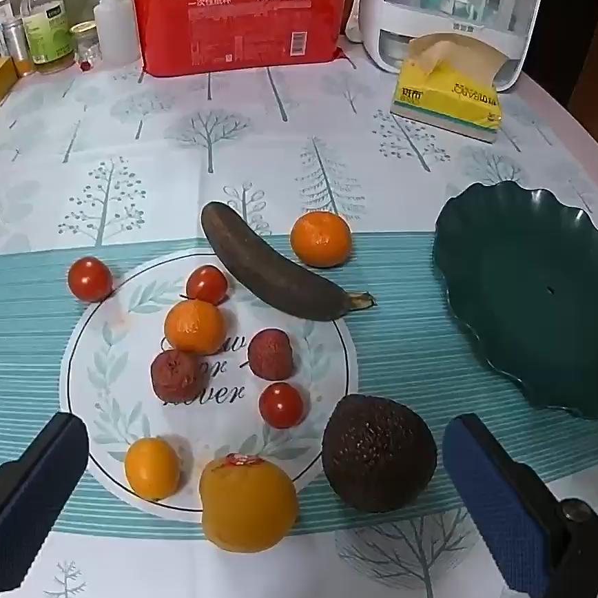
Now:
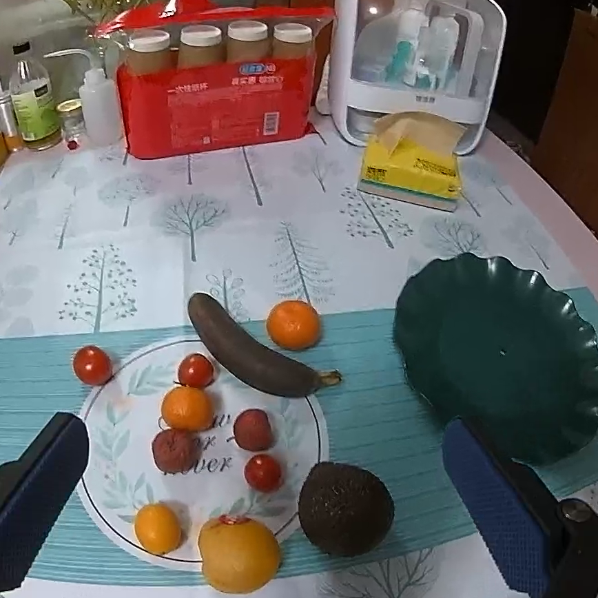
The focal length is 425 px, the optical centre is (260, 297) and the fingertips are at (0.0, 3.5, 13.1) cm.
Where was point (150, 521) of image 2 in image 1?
[145, 460]
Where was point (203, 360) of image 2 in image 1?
[216, 273]
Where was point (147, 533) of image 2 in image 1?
[140, 474]
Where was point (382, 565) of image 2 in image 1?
[414, 525]
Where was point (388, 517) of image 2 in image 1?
[430, 464]
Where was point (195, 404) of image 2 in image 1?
[204, 321]
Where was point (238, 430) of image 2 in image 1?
[254, 354]
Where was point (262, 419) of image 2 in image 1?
[283, 341]
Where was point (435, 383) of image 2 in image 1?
[479, 315]
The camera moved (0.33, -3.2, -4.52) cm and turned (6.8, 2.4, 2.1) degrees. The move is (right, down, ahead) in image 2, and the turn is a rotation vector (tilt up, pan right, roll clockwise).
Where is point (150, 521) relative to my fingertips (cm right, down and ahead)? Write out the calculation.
Match in image 1: (145, 460)
Lens distortion: too large to triangulate
Depth: about 24.6 cm
Right of the camera: about -7.3 cm
Down from the camera: about 14.8 cm
From the fingertips = (right, down, depth) - fingertips = (-7.3, 14.8, 24.6) - (0.0, 3.5, 13.1) = (-7.3, 11.3, 11.5) cm
Would closing now pinch that exact spot? no
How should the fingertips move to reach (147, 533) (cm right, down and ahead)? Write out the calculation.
Match in image 1: (140, 474)
Lens distortion: too large to triangulate
Depth: about 24.2 cm
Right of the camera: about -7.4 cm
Down from the camera: about 15.6 cm
From the fingertips = (right, down, depth) - fingertips = (-7.4, 15.6, 24.2) - (0.0, 3.5, 13.1) = (-7.4, 12.1, 11.1) cm
Would closing now pinch that exact spot? no
